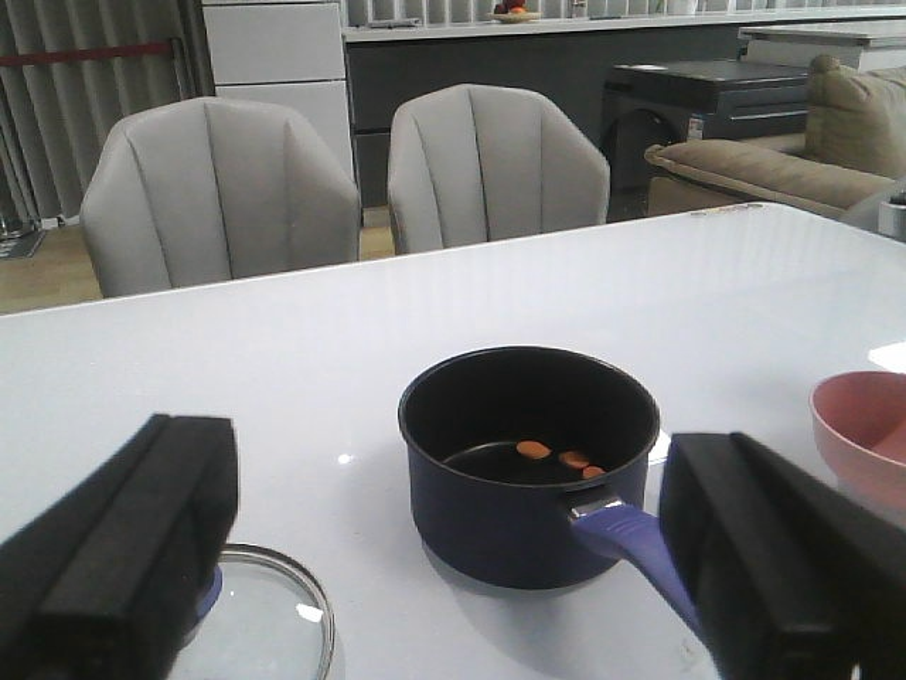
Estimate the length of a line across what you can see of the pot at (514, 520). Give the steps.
Real span: about 15.0 cm
Opposite edges: (415, 522), (645, 479)
Apparent span = sqrt((645 - 415)^2 + (522 - 479)^2) = 234 px
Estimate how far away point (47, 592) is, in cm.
6.7
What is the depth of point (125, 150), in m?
1.233
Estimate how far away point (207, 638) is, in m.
0.401
